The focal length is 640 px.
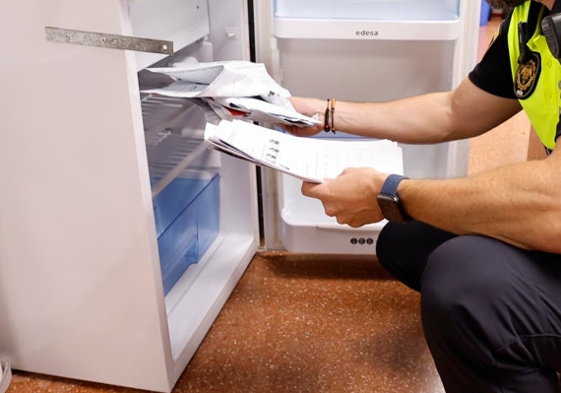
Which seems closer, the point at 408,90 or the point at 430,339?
the point at 430,339

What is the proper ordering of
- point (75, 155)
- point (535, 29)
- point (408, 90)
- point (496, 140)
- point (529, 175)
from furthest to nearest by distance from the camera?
point (496, 140) → point (408, 90) → point (75, 155) → point (535, 29) → point (529, 175)

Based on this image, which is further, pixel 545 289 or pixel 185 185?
pixel 185 185

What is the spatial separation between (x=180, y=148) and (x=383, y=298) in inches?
26.0

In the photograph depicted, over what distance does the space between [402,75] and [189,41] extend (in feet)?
1.77

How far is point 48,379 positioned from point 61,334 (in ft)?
0.46

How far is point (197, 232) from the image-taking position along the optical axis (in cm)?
180

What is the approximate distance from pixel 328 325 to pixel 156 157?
0.59 metres

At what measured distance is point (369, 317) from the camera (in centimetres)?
161

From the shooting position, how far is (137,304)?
1.32 metres

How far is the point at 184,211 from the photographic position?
5.57ft

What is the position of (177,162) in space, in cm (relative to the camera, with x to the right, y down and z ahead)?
(-24, -9, 162)

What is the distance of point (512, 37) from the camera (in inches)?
43.7

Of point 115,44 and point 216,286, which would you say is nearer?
point 115,44

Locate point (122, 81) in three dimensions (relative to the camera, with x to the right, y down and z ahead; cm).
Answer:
(-26, -20, 112)

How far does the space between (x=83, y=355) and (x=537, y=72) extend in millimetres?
1065

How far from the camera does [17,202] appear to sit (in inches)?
51.1

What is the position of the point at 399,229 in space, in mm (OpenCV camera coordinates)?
(228, 62, 1202)

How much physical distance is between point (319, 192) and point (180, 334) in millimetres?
646

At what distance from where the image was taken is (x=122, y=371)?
1.41 metres

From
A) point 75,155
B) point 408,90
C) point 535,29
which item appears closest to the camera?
point 535,29

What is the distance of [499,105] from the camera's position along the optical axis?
1.25m

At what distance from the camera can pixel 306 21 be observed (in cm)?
148
